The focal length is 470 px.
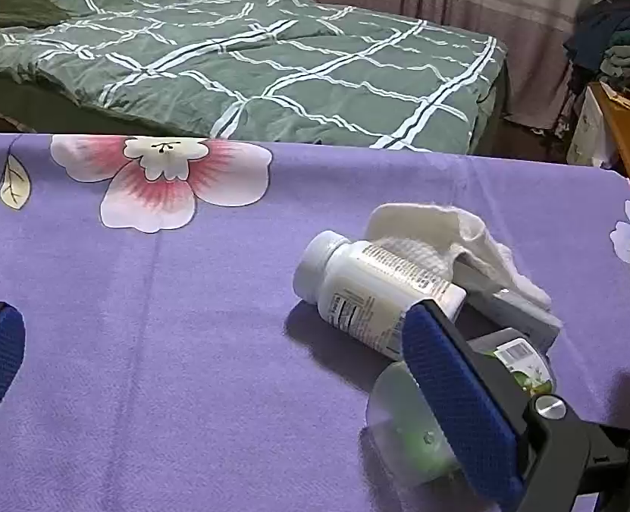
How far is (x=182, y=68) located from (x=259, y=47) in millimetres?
356

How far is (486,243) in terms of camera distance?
9.94 inches

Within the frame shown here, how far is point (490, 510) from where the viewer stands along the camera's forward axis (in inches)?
7.09

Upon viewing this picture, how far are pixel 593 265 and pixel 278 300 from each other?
0.860 ft

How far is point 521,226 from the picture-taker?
355mm

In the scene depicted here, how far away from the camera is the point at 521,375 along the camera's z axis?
18.2 centimetres

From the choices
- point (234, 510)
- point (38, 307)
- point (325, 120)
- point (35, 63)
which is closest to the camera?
point (234, 510)

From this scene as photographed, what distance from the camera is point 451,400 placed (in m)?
0.097

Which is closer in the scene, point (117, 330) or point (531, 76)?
point (117, 330)

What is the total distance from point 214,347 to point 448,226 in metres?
0.144

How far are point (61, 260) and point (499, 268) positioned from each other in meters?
0.260

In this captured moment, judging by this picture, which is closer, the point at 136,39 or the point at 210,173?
the point at 210,173

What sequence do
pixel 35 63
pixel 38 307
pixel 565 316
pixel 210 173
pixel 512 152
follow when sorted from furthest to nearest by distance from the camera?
1. pixel 512 152
2. pixel 35 63
3. pixel 210 173
4. pixel 565 316
5. pixel 38 307

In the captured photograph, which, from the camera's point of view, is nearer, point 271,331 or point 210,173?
point 271,331

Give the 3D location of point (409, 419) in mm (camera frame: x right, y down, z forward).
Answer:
(40, 66, 179)

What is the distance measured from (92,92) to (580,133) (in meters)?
2.023

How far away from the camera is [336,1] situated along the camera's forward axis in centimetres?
289.7

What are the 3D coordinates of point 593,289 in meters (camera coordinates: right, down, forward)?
(0.217, 0.034, 0.312)

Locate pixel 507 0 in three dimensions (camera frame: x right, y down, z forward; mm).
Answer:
(1314, -1504, 2458)

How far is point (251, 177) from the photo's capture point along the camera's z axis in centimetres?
33.8

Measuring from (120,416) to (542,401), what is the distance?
0.173 meters

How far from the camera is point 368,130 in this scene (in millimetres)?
863

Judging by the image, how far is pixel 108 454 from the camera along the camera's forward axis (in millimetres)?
171
